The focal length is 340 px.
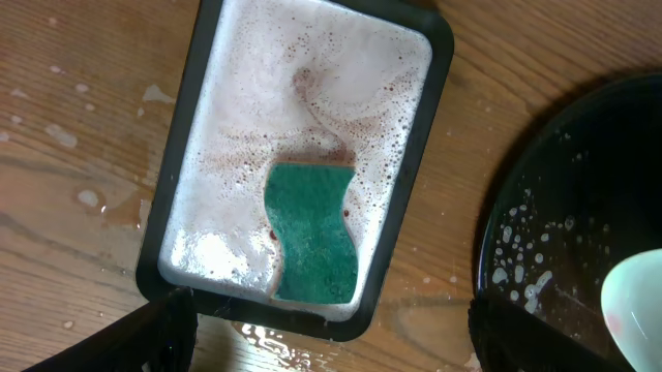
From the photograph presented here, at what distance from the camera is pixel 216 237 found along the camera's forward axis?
0.279 meters

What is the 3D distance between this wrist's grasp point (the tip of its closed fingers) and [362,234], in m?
0.201

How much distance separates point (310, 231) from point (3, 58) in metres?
0.266

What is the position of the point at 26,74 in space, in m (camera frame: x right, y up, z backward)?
(-0.235, 0.085, -0.254)

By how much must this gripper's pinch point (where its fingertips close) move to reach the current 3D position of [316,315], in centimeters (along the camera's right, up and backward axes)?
(-1.4, -7.8, -19.3)

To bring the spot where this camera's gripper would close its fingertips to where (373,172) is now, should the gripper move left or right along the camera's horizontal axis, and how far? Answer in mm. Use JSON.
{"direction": "right", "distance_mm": 35}

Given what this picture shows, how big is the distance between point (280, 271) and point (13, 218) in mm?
216

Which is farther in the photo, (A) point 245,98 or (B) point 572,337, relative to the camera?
(B) point 572,337

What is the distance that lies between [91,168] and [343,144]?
0.205 m

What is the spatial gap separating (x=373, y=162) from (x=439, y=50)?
104 mm

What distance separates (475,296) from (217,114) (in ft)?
0.951

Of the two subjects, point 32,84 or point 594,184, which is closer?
point 32,84

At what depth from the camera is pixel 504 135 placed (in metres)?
0.311

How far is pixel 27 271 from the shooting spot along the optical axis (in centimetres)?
27.2

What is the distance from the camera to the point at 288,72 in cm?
26.9

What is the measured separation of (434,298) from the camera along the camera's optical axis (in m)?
0.323

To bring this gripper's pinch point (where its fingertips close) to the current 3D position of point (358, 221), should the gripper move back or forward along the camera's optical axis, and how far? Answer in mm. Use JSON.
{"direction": "forward", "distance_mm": 198}

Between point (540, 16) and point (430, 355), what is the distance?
33.6 cm

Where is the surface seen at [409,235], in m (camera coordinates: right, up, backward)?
(0.070, -0.045, -0.311)

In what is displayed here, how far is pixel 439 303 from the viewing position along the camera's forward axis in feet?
1.064

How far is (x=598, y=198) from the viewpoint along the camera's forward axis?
0.326 metres

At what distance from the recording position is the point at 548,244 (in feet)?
1.063

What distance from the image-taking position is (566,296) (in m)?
0.334

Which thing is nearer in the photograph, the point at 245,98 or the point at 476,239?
the point at 245,98

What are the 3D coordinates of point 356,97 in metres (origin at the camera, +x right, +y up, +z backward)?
(0.019, 0.073, -0.278)
